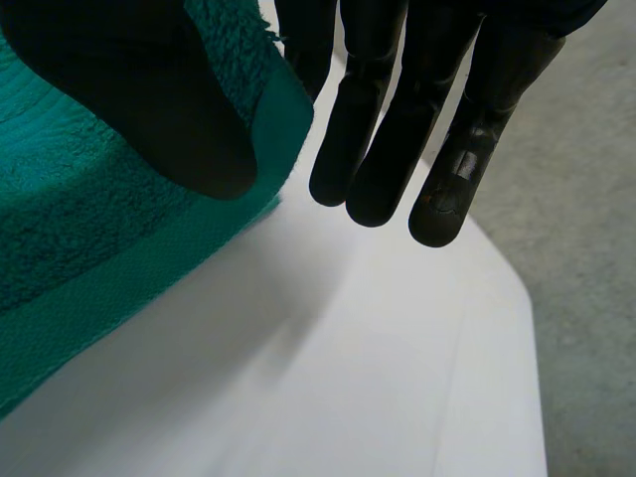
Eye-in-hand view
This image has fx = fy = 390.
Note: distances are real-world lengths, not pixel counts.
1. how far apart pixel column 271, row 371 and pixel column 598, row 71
520mm.
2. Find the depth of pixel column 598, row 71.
461mm.
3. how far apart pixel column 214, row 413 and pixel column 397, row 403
127mm.
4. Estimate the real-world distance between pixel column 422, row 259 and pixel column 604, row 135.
314mm.
